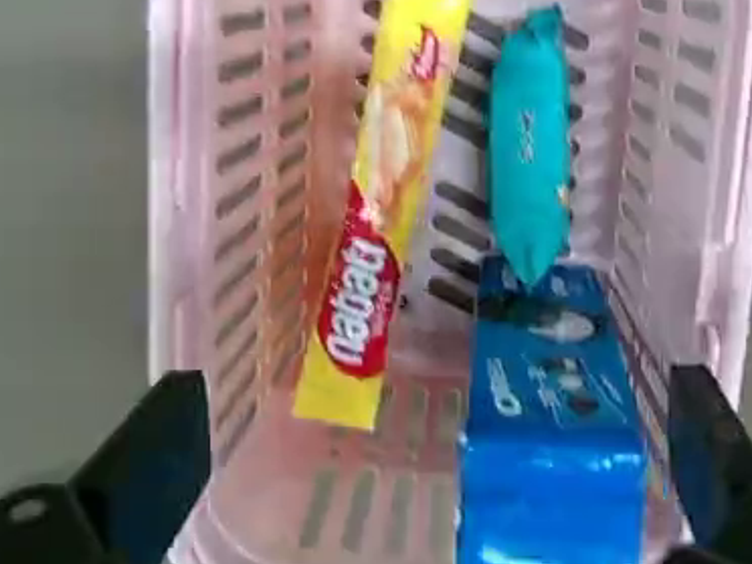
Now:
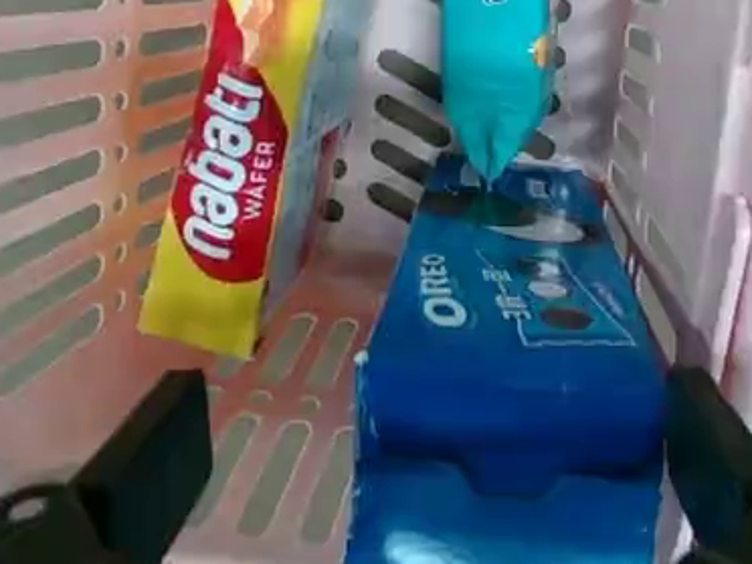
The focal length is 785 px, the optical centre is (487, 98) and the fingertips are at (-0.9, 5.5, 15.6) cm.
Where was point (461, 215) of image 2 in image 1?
[509, 318]
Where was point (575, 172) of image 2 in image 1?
[586, 268]
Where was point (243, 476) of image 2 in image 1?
[376, 513]
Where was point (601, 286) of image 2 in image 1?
[605, 377]
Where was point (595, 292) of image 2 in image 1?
[601, 383]
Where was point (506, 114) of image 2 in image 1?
[539, 239]
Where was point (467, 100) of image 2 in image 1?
[511, 228]
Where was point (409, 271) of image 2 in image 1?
[481, 373]
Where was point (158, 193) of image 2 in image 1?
[283, 308]
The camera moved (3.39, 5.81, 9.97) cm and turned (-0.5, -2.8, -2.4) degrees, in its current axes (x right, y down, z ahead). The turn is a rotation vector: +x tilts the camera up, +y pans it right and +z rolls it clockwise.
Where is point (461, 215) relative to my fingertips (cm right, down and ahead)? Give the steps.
In image 1: (509, 318)
Lens distortion: small
Corrected for the turn = (509, 318) rotated by (0.5, 2.8, 2.4) degrees = (538, 313)
Shift in y = 313 - 215 = 98 px
Pixels from centre = 313 - 98 = 215 px
Depth = (focal length * move down - pixels from centre * move ahead) / shift = (785 * 5.81 - 215 * 9.97) / 98 = (4560.85 - 2143.55) / 98 = 2417.3 / 98 = 24.7 cm
Right of the camera = (x - centre x) * depth / focal length = (461 - 487) * 24.7 / 785 = -0.8 cm
Down from the camera = (y - centre y) * depth / focal length = (215 - 98) * 24.7 / 785 = 3.7 cm
From the fingertips = (right, down, depth) - fingertips = (-0.8, 3.7, 24.7) - (-0.9, 5.5, 15.6) = (0.1, -1.8, 9.1) cm
Between the fingers? no
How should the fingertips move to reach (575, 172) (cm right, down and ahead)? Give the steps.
In image 1: (586, 268)
Lens distortion: small
Corrected for the turn = (586, 268) rotated by (0.5, 2.8, 2.4) degrees = (618, 267)
Shift in y = 267 - 172 = 95 px
Pixels from centre = 267 - 98 = 169 px
Depth = (focal length * move down - pixels from centre * move ahead) / shift = (785 * 5.81 - 169 * 9.97) / 95 = (4560.85 - 1684.93) / 95 = 2875.92 / 95 = 30.3 cm
Right of the camera = (x - centre x) * depth / focal length = (575 - 487) * 30.3 / 785 = 3.4 cm
Down from the camera = (y - centre y) * depth / focal length = (172 - 98) * 30.3 / 785 = 2.9 cm
From the fingertips = (right, down, depth) - fingertips = (3.4, 2.9, 30.3) - (-0.9, 5.5, 15.6) = (4.3, -2.6, 14.7) cm
Between the fingers? no
